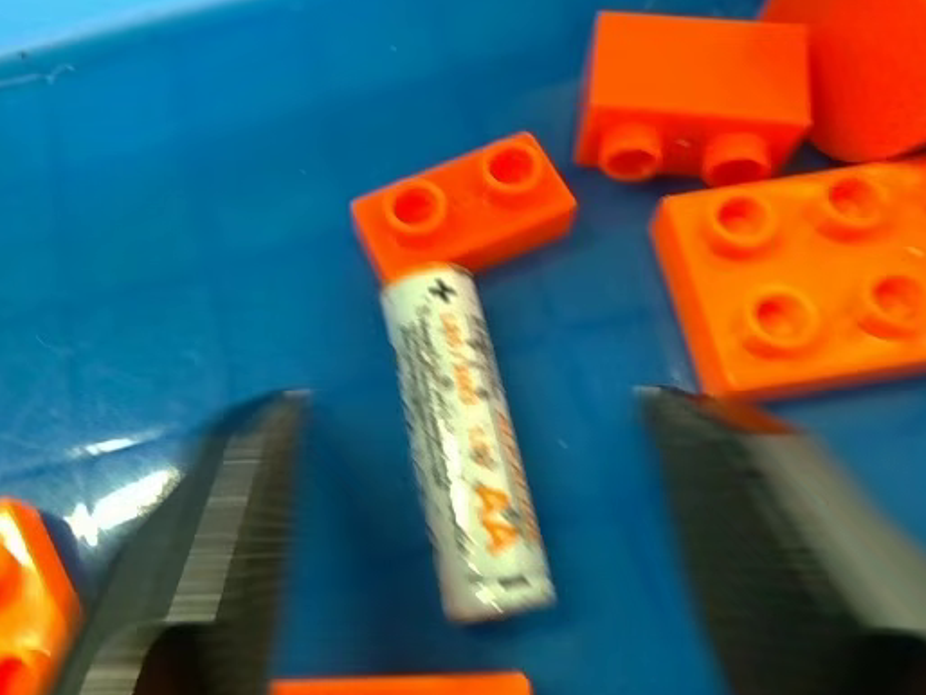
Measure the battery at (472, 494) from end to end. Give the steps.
True size ≈ 5.2 cm
Endpoints: (416, 272), (503, 615)
Size in the image = √((503 - 416)² + (615 - 272)²) = 354 px
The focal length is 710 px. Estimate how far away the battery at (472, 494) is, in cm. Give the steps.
Distance from the camera = focal length × true size / size in the image = 710 × 5.2 / 354 = 10.4 cm
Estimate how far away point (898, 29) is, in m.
0.103
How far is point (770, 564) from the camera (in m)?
0.068
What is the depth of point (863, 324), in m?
0.101
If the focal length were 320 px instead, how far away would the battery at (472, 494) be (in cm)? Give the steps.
Distance from the camera = focal length × true size / size in the image = 320 × 5.2 / 354 = 4.7 cm
